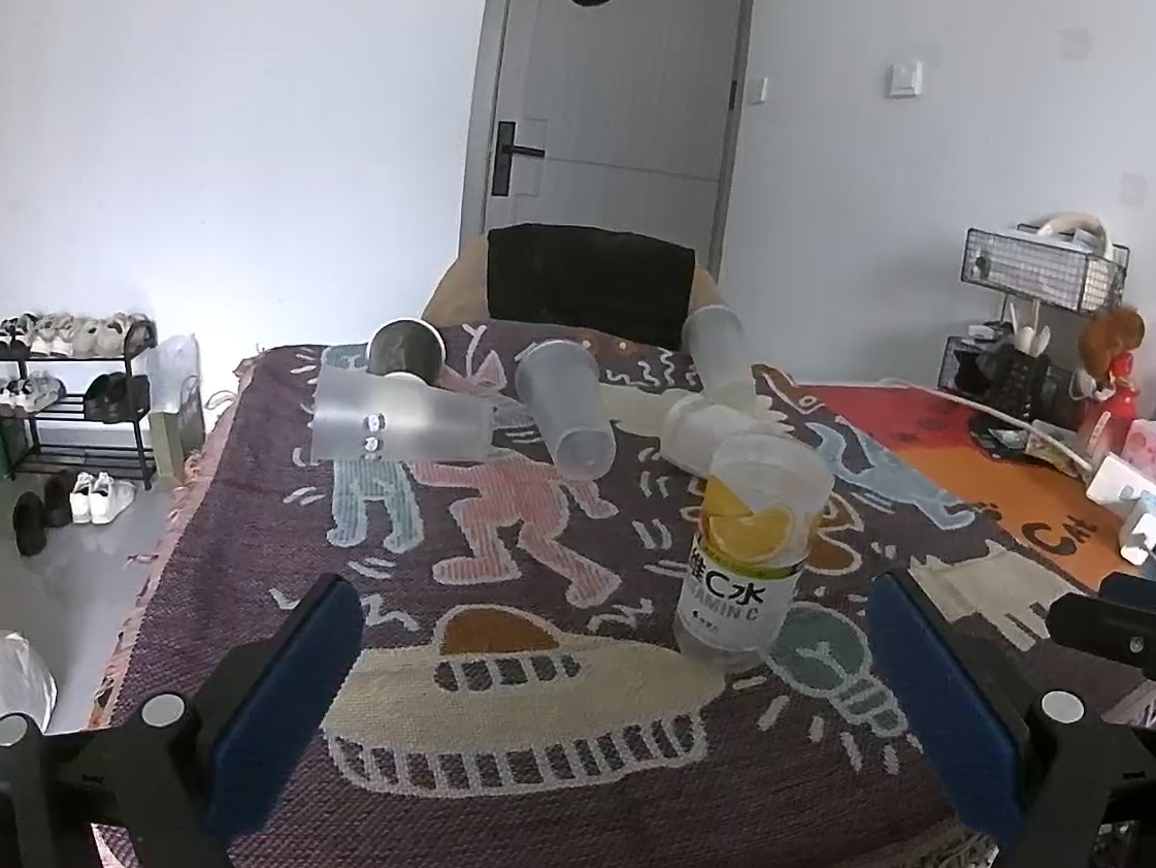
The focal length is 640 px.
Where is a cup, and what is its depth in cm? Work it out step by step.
Pixel: (557, 378)
Edge pixels: (534, 418), (602, 402)
Span in pixels = √((602 - 534)² + (418 - 402)²) = 70 px
Real span ≈ 6.4 cm
Depth = focal length × real span / span in pixels = 640 × 6.4 / 70 = 58.5 cm
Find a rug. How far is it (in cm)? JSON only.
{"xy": [528, 793], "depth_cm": 24.7}
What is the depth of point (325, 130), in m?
1.659
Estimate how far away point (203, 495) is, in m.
0.400
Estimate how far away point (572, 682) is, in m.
0.318
